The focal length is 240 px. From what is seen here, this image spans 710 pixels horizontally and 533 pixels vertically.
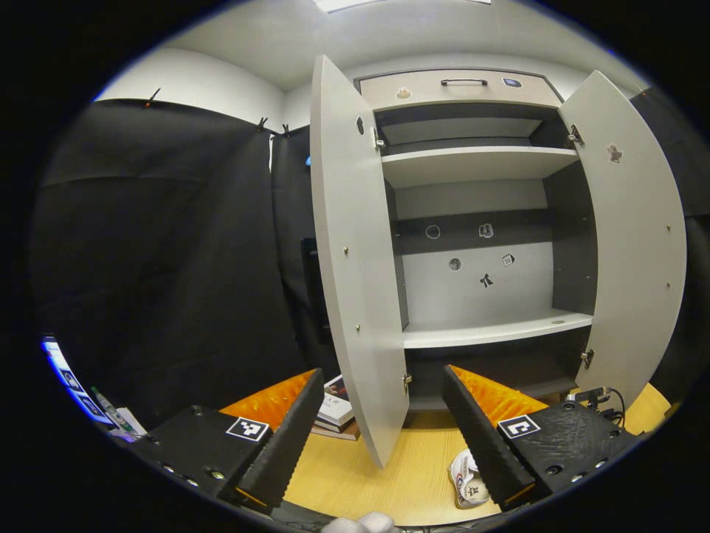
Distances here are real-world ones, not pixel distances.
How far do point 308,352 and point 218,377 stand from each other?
0.49 metres

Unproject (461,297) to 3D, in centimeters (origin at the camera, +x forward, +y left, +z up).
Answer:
(65.4, -32.0, -10.8)

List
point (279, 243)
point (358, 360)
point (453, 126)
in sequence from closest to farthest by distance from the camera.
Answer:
1. point (358, 360)
2. point (453, 126)
3. point (279, 243)

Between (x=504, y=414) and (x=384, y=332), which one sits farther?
(x=384, y=332)

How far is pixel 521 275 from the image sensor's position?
58.7cm

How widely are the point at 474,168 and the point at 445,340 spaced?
472 mm

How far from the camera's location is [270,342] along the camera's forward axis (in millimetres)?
963

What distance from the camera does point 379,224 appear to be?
0.36 metres

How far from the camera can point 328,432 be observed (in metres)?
0.46

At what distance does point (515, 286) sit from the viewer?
0.59m

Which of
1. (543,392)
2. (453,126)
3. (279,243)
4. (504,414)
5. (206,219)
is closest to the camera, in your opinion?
(504,414)

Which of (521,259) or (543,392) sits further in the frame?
(521,259)

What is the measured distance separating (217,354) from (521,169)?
1224 millimetres

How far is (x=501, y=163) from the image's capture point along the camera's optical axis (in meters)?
0.44

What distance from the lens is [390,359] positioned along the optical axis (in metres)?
0.35

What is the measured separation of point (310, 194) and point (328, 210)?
91.2 cm

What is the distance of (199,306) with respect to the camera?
0.73m

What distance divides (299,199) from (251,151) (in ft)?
1.25

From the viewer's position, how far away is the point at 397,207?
0.69m

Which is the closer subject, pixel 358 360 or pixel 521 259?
pixel 358 360

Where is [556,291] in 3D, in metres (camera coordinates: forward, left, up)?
(0.535, -0.620, -0.086)

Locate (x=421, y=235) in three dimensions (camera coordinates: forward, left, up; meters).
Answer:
(0.673, -0.194, 0.104)

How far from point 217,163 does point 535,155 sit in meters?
1.09
